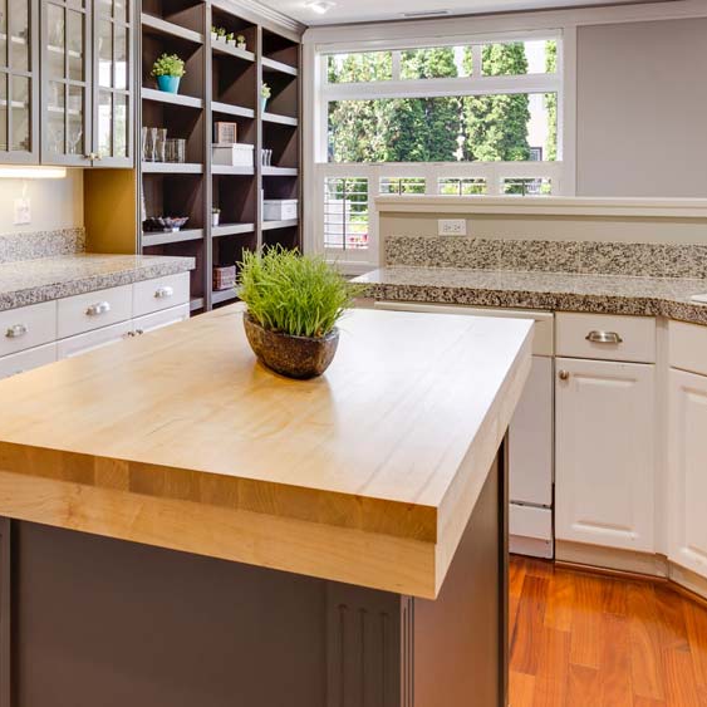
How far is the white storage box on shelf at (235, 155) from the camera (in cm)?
510.5
